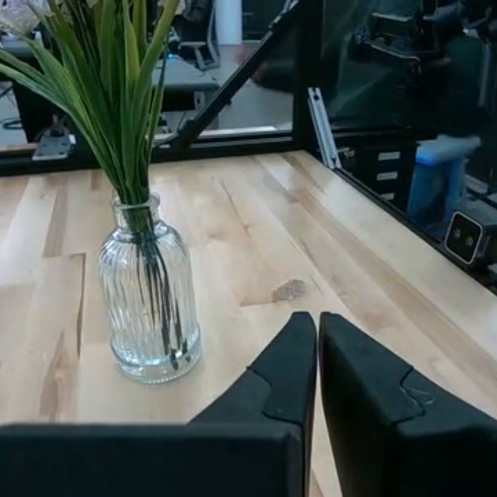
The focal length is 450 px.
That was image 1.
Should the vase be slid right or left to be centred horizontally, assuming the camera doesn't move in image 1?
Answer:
right
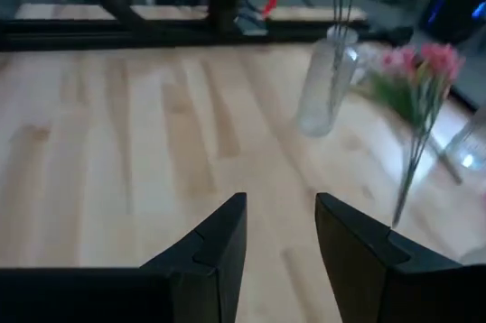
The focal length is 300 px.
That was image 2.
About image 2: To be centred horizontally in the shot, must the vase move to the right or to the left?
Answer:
left
